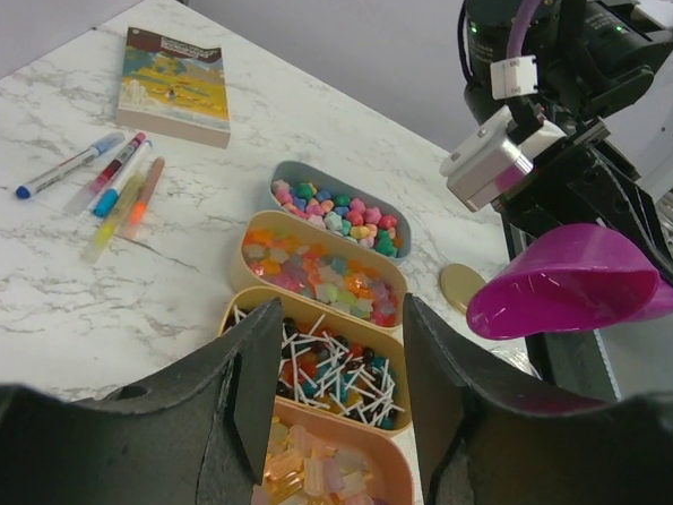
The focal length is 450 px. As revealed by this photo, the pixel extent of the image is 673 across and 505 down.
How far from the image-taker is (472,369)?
8.4 centimetres

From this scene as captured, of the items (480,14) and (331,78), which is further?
(331,78)

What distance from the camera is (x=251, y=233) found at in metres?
0.473

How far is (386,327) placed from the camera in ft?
1.548

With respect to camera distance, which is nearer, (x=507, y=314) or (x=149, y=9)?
(x=507, y=314)

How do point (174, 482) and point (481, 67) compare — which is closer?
point (174, 482)

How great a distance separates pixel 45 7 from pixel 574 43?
538mm

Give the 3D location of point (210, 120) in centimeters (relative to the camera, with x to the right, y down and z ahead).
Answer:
(-15.7, -16.5, 55.6)

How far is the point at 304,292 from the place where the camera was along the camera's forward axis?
45.2cm

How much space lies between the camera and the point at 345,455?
14.70 inches

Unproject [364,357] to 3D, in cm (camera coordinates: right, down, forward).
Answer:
(2.8, 10.5, 44.4)

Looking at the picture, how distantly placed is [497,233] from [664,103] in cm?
41.2

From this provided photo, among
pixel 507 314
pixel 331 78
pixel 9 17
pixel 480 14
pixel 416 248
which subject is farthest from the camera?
pixel 331 78

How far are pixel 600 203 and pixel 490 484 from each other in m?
0.253

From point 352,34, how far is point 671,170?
57.1cm

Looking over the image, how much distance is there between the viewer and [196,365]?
0.088 metres

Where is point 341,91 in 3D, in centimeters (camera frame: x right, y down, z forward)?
(0.9, -32.6, 89.4)

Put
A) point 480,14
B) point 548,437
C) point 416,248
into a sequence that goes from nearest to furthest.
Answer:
1. point 548,437
2. point 480,14
3. point 416,248

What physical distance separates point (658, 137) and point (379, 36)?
0.503 m

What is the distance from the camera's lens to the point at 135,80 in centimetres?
53.8

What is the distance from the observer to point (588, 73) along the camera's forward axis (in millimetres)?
300

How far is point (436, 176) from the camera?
31.05 inches

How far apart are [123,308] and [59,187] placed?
0.145 metres
